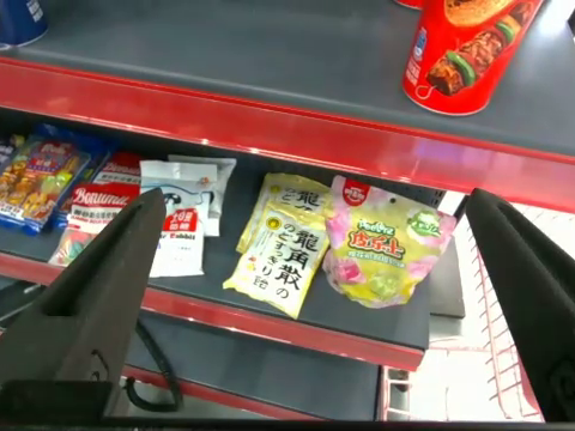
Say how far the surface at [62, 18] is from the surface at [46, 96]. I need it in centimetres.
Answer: around 8.4 centimetres
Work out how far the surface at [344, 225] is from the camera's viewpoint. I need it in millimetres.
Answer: around 561 millimetres
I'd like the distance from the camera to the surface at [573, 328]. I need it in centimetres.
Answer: around 7.9 centimetres
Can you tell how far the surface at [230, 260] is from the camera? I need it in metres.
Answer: around 0.677 metres
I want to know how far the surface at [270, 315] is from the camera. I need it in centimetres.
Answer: around 62.2 centimetres
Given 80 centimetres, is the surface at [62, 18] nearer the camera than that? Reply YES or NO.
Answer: YES
